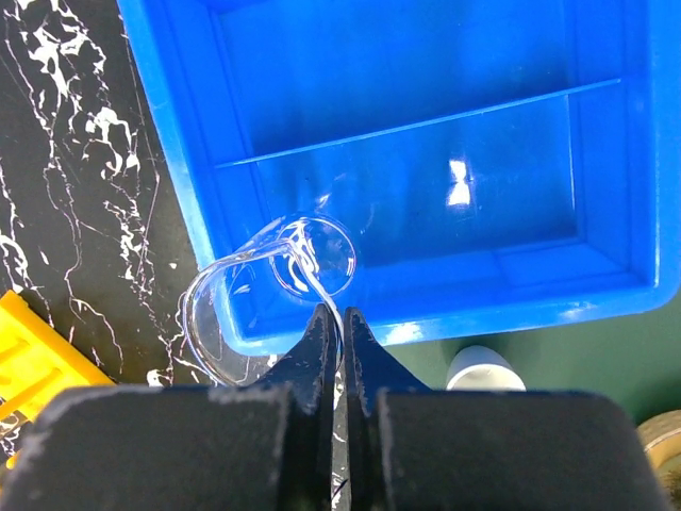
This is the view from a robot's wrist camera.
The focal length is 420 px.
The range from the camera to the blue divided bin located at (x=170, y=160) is 17.7cm.
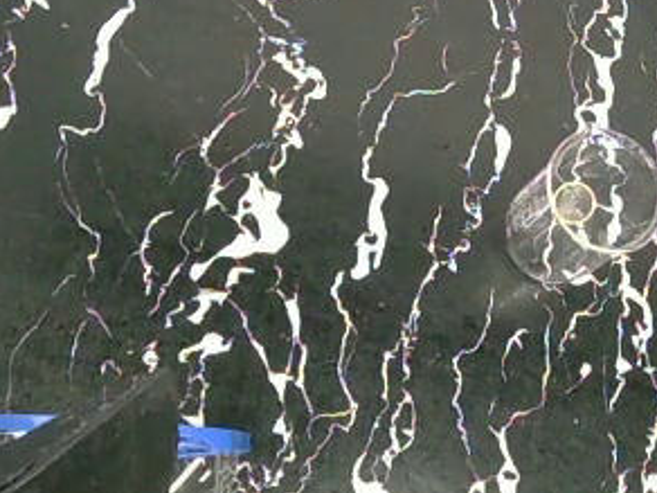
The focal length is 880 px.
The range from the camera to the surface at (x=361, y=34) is 45.7cm.
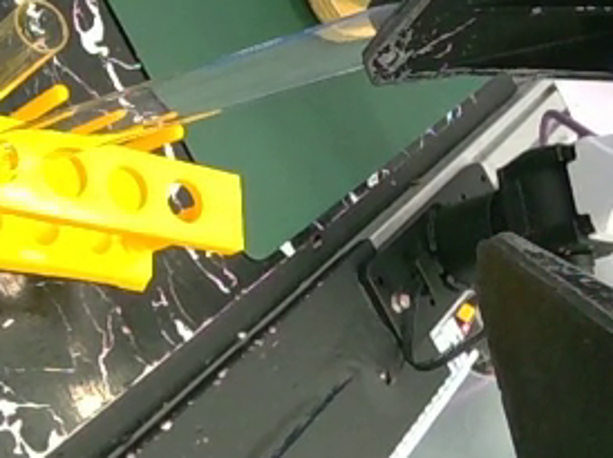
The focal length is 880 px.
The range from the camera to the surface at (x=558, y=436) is 12.1cm.
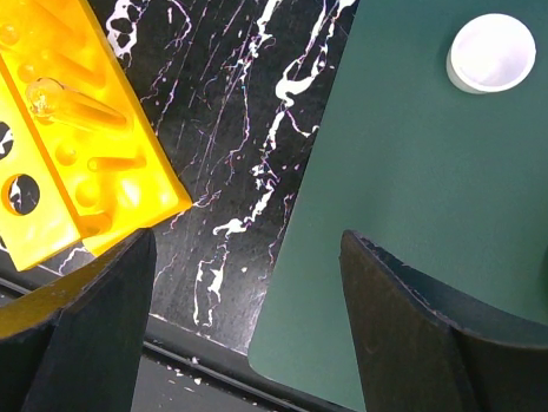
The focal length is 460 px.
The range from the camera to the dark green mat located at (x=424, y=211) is 30.6cm.
